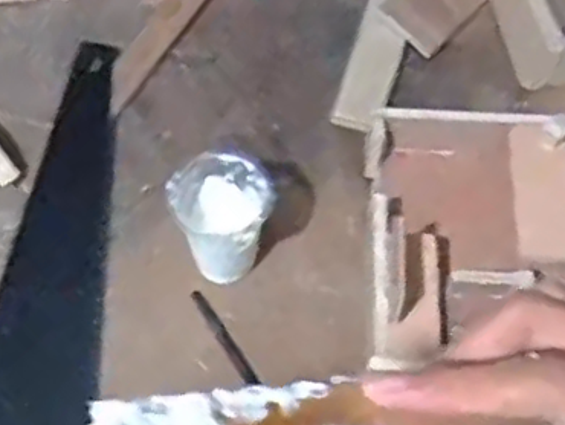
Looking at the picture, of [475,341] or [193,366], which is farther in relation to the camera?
[193,366]

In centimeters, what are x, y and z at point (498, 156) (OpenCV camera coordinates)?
(15.1, -3.9, 63.1)

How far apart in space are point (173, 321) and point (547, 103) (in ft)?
1.160

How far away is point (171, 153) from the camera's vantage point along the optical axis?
73.7 centimetres

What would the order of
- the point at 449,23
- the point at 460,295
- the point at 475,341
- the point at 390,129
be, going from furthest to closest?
the point at 449,23 → the point at 390,129 → the point at 460,295 → the point at 475,341

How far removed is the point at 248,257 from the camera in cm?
63.1

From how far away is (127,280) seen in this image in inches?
25.97

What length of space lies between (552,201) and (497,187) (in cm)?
3.8

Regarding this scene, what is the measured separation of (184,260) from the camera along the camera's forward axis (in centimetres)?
67.4

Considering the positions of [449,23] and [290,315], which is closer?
[290,315]

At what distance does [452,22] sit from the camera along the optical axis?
0.795 m

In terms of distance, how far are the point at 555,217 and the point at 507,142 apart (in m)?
0.063

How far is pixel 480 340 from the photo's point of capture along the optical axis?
286 mm

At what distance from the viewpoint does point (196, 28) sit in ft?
2.736

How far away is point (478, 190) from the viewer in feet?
2.076

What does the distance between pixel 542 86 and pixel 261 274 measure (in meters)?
0.280

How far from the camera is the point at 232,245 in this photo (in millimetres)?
598

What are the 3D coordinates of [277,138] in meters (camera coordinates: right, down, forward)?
(-0.005, -0.062, 0.739)

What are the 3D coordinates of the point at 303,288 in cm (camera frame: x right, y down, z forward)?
(1.6, 5.8, 68.2)

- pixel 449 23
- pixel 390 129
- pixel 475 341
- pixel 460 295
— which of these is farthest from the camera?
pixel 449 23

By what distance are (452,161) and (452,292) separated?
0.109 meters

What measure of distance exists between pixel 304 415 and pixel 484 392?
5.3cm

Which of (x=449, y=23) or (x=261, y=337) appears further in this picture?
(x=449, y=23)
